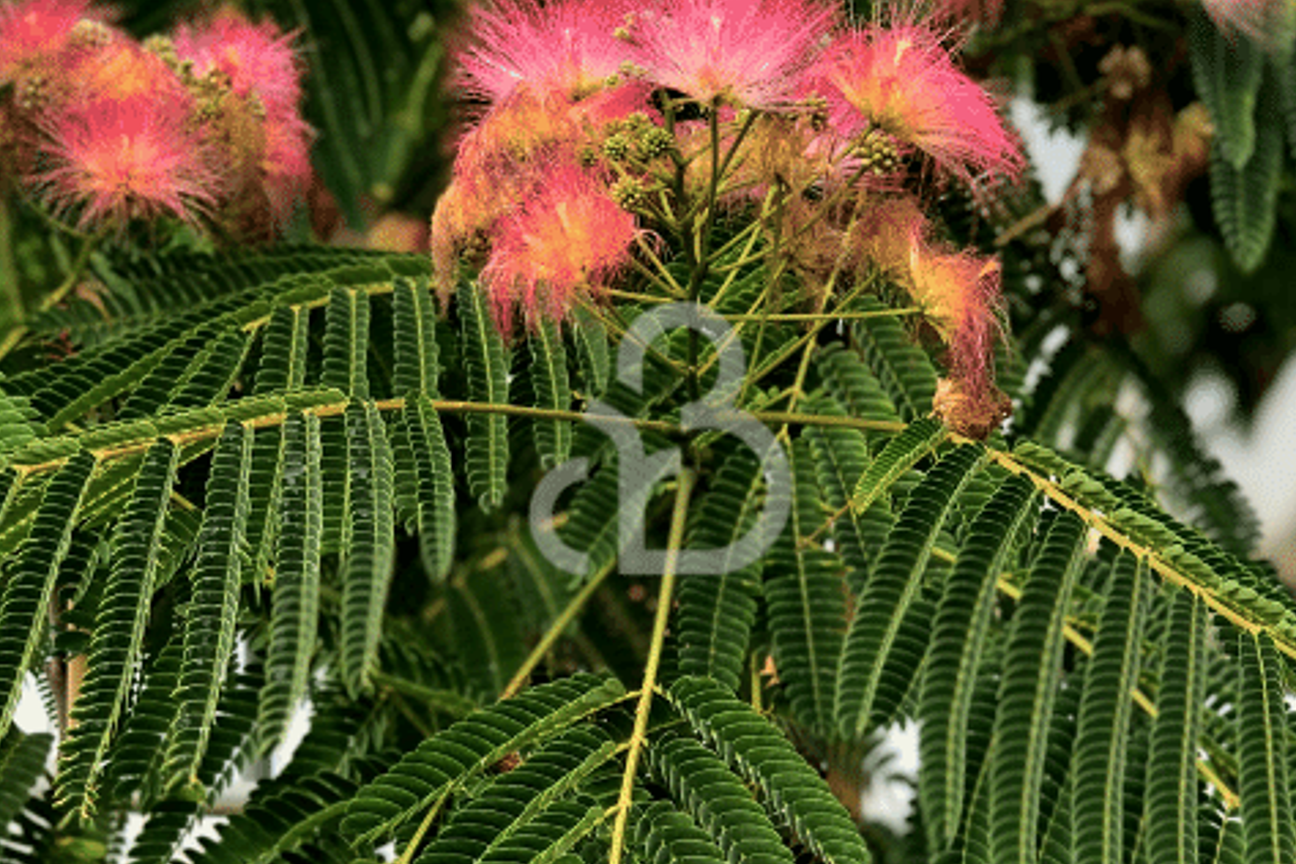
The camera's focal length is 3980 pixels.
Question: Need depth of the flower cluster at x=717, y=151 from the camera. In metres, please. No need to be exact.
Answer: 0.61 m

